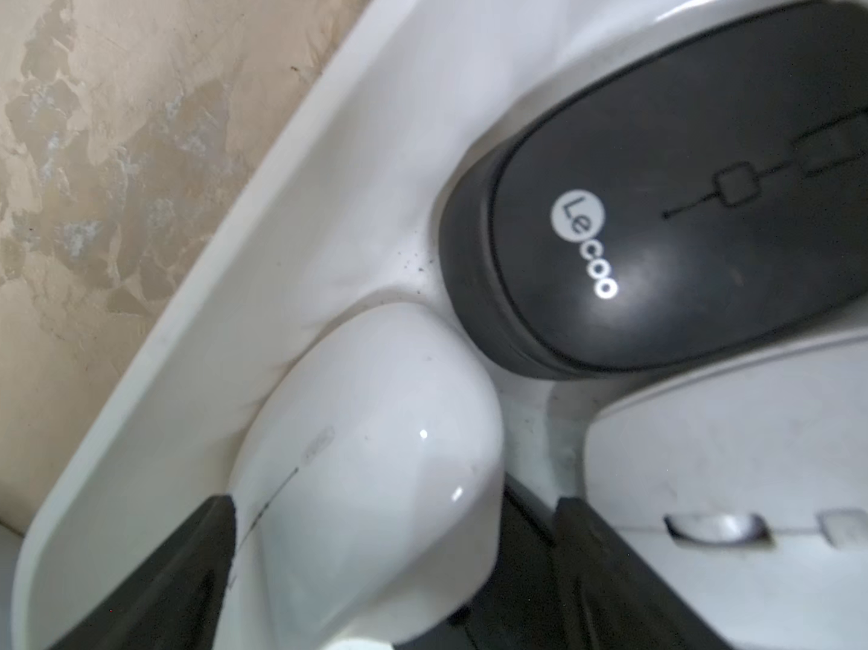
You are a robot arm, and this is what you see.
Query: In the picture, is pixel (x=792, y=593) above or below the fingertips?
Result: Below.
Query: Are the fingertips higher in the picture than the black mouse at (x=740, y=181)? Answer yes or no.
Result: No.
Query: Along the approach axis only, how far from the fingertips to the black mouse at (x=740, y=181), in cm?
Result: 0.9 centimetres.
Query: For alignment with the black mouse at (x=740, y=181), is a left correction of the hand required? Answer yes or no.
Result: No.
